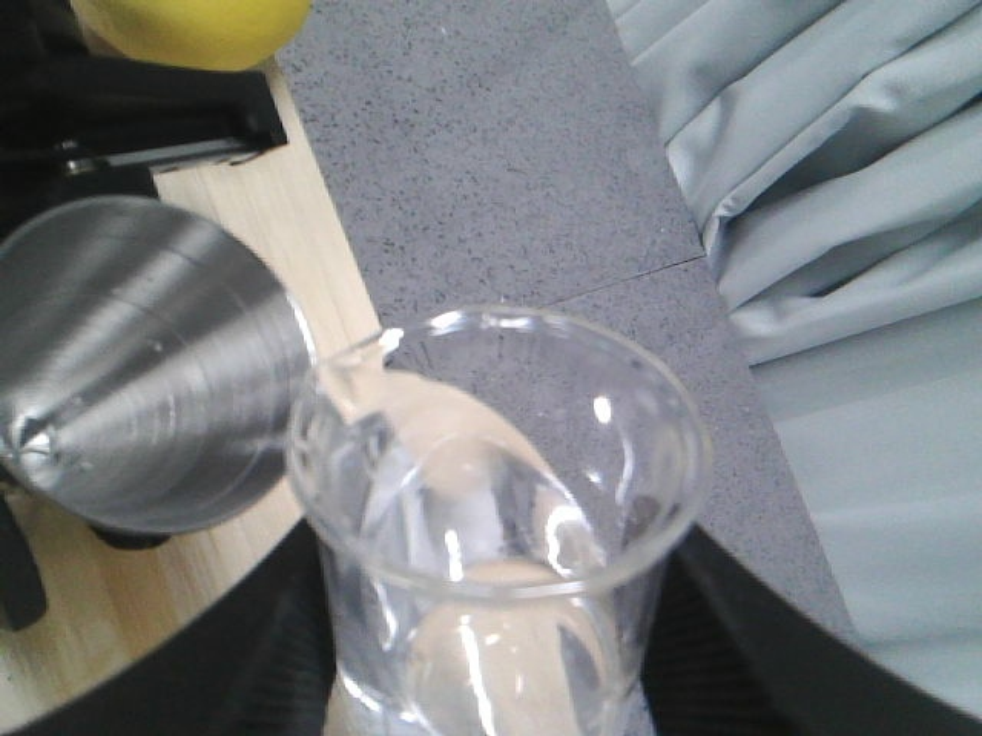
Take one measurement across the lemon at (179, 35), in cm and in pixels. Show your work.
True span ≈ 5.5 cm
Edge pixels: (97, 35), (293, 35)
Span in the image = 293 - 97 = 196 px
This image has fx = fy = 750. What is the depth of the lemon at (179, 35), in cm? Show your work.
Distance = focal length · true span / span in the image = 750 · 5.5 / 196 = 21.0 cm
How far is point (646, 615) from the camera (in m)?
0.107
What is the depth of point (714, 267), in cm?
53.9
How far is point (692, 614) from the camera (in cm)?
8.8
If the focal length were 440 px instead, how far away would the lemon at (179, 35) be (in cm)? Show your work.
Distance = focal length · true span / span in the image = 440 · 5.5 / 196 = 12.3 cm
